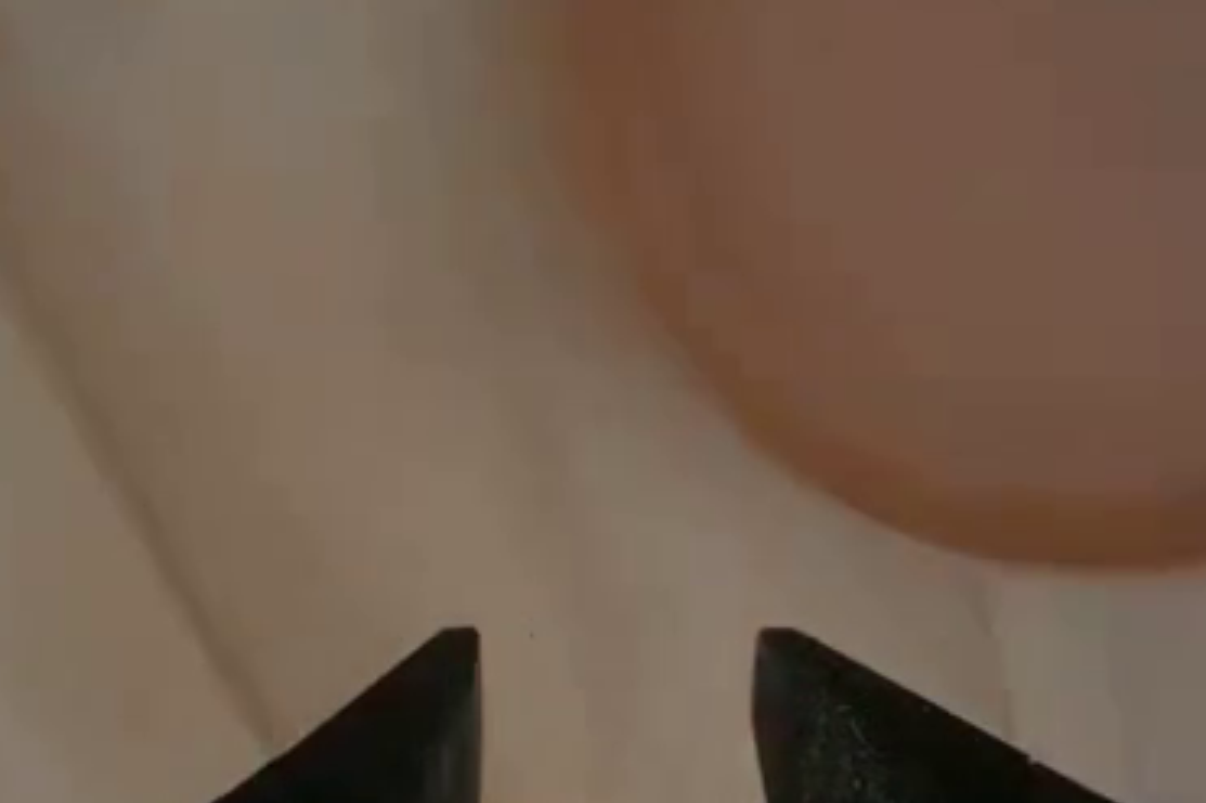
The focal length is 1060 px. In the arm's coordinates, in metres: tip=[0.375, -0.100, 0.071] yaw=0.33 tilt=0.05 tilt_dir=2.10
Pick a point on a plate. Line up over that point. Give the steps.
Plate: pixel (1054, 206)
Spot straight below the gripper: (606, 493)
Error right in the picture ≈ 0.071 m
Error up in the picture ≈ 0.046 m
Picture right, in the arm's axes = (cos(yaw), sin(yaw)) = (cos(0.33), sin(0.33)) = (0.946, 0.324)
Picture up, in the arm's axes = (-sin(yaw), cos(yaw)) = (-0.324, 0.946)
Move = error right × picture right + error up × picture up = 0.071 × (0.946, 0.324) + 0.046 × (-0.324, 0.946) = (0.052, 0.067) m
New position = tip + move = (0.375, -0.100) + (0.052, 0.067) = (0.427, -0.033) m
Length of the move = √(0.052² + 0.067²) = 0.085 m
Lined up to begin with (within 0.02 m)? 0.085 ≥ 0.02, so no
